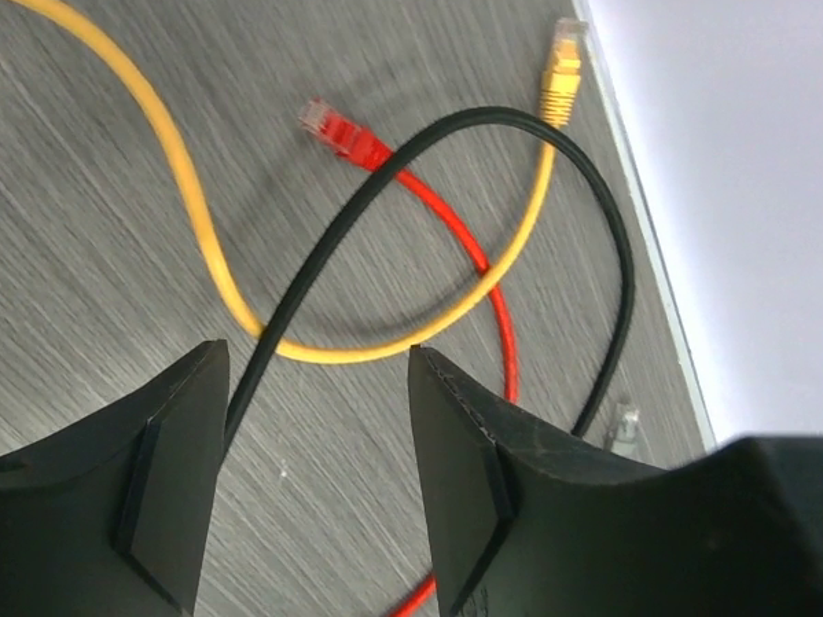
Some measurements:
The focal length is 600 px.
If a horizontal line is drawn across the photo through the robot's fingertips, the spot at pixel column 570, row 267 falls above it.
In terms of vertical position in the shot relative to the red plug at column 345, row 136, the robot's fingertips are further down.
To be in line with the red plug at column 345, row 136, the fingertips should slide 1.0 centimetres to the right.
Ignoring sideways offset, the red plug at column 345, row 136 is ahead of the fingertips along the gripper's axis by 10.3 centimetres.
